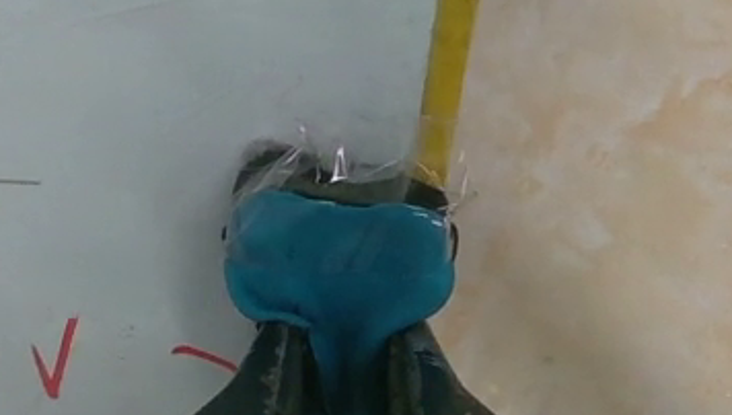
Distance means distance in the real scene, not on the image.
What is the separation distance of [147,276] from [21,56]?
0.045 meters

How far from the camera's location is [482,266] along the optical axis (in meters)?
0.313

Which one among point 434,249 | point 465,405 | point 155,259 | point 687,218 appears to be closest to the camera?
point 465,405

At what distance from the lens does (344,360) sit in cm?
13.4

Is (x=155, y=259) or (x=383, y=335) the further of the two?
(x=155, y=259)

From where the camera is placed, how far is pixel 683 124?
1.106 ft

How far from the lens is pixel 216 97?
13.7 centimetres

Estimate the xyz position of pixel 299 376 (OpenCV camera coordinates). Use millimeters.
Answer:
(-9, 22, 117)

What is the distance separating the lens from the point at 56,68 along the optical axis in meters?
0.134

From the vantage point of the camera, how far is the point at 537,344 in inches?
12.02

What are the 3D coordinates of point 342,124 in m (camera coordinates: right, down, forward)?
(-0.004, -0.013, 0.141)

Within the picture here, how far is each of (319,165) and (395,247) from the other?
0.022 metres

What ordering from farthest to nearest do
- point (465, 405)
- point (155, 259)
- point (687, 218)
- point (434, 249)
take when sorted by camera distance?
point (687, 218)
point (155, 259)
point (434, 249)
point (465, 405)

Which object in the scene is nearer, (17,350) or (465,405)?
(465,405)

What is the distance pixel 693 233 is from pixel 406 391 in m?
0.244

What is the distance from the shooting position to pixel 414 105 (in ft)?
0.463

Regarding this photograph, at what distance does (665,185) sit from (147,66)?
0.791ft

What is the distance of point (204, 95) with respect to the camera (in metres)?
0.137

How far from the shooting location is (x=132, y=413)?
177 mm

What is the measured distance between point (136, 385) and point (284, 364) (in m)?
0.068

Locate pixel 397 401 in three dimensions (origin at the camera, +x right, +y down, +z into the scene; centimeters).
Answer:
(0.4, 2.4, 10.8)

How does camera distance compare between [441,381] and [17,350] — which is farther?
[17,350]
